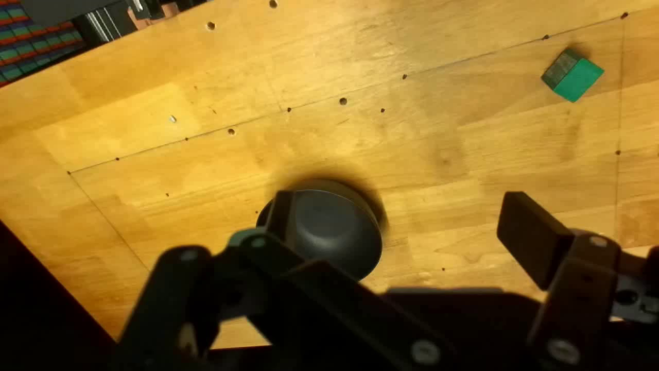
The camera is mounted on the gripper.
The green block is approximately 4.6 cm in width.
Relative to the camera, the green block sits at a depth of 37.7 cm.
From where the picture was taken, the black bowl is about 57.4 cm away.
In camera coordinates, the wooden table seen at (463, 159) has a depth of 48.5 cm.
